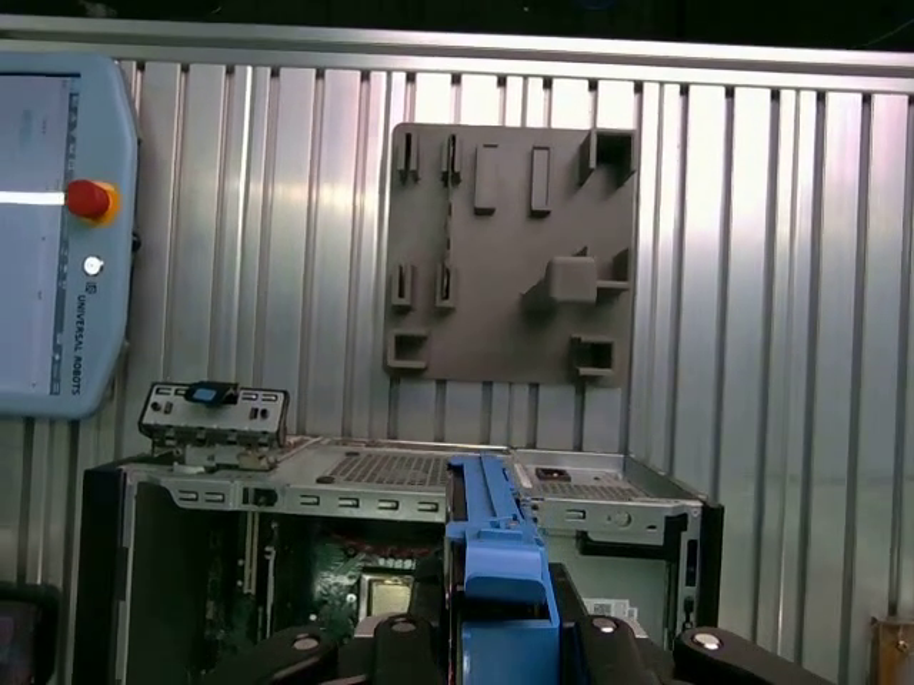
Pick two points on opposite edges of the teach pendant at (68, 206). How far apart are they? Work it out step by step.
True span ≈ 29.2 cm
Endpoints: (68, 54), (68, 418)
Span in the image = 418 - 54 = 364 px
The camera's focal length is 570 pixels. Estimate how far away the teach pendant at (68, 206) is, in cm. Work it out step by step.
Depth = focal length · true span / span in the image = 570 · 29.2 / 364 = 45.7 cm
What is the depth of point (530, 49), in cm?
48.6
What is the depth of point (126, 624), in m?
0.318
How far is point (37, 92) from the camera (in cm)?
45.2
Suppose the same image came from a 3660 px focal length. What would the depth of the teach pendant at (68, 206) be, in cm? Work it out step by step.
Depth = focal length · true span / span in the image = 3660 · 29.2 / 364 = 293.6 cm
